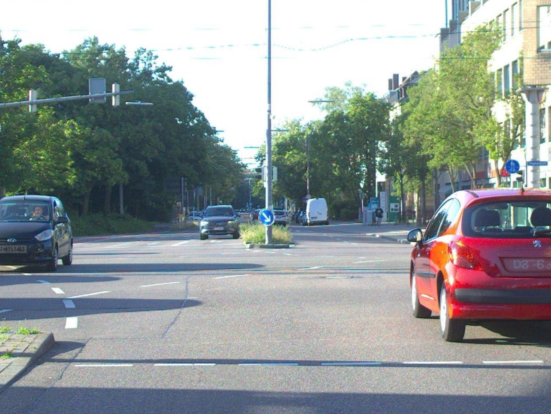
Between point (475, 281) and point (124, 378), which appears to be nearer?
point (124, 378)

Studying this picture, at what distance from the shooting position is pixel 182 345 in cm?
1433

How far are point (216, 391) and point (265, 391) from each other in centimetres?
37

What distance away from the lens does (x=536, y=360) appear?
42.2 feet

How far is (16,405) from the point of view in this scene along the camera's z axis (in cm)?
1035

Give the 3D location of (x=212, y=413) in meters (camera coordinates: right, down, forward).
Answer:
(-0.43, 1.39, 10.02)

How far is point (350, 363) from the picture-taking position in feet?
41.8

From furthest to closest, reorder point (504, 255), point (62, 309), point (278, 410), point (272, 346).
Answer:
point (62, 309) > point (272, 346) > point (504, 255) > point (278, 410)

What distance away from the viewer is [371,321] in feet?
54.3

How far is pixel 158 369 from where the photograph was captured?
40.7 ft

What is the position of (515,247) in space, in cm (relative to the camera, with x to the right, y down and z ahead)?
(215, 36, 1317)

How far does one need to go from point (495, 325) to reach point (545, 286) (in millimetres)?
571

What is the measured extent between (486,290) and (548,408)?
9.66ft

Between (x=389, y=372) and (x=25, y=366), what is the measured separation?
122 inches

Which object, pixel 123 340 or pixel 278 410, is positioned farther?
pixel 123 340

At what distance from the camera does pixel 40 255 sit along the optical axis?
29.9 metres

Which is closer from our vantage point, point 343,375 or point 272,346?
point 343,375

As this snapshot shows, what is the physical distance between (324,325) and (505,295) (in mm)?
3649

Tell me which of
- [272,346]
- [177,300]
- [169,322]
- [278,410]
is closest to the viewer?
[278,410]

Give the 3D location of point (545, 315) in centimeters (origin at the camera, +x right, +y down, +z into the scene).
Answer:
(238, 95, 1296)

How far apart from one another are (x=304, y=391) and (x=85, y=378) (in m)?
1.91

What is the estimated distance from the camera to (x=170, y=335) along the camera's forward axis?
15.3 m

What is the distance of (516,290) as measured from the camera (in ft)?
42.7
